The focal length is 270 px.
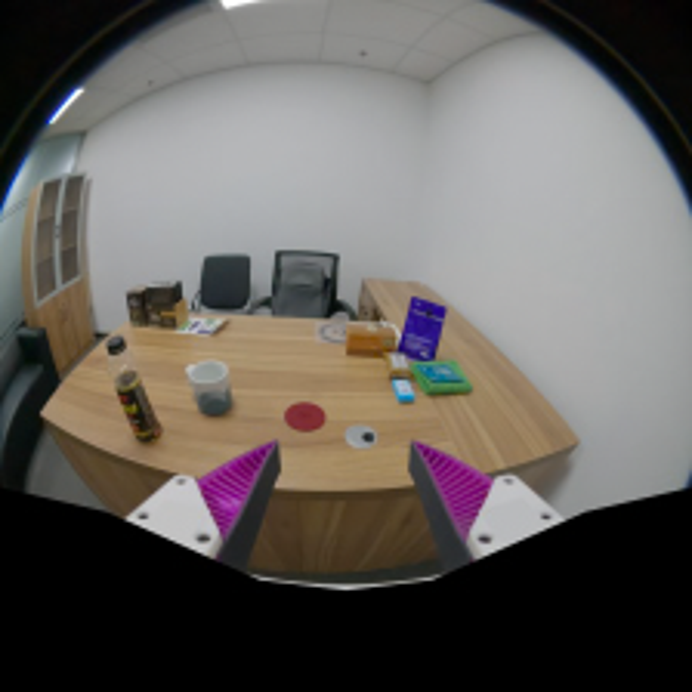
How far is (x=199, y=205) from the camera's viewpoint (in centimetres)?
163.9

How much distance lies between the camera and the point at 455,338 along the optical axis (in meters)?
1.073

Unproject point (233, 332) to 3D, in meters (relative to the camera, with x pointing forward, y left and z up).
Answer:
(0.899, 0.406, 0.044)

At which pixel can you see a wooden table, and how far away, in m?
(310, 449), 0.502 m

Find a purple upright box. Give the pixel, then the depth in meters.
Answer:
(424, 322), 0.823 meters

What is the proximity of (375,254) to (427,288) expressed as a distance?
0.534 meters

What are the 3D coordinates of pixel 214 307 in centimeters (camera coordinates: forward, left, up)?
(175.1, 94.8, 26.5)

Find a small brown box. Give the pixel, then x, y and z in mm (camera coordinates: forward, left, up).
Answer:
(372, 341), at (832, -76, 10)

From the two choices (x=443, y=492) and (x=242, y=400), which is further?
(x=242, y=400)

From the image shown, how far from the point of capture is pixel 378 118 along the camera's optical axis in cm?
151.8

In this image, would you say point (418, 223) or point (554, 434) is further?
point (418, 223)

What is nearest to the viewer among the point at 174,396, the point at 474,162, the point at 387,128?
the point at 174,396

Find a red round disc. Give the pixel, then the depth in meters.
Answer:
(307, 412), 0.594 meters

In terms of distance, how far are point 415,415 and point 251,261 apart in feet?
5.806

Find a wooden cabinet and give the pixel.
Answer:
(60,273)

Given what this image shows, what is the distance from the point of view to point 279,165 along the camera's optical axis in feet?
5.306

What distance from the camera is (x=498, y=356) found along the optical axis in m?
0.965

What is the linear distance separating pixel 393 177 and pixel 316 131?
70.4 cm

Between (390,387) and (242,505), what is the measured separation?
65.5cm

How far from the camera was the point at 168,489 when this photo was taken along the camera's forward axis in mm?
76

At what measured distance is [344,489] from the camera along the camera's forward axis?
42.8cm

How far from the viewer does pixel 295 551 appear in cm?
60.2

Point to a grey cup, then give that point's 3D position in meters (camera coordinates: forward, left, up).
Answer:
(211,387), at (0.502, 0.280, -0.089)
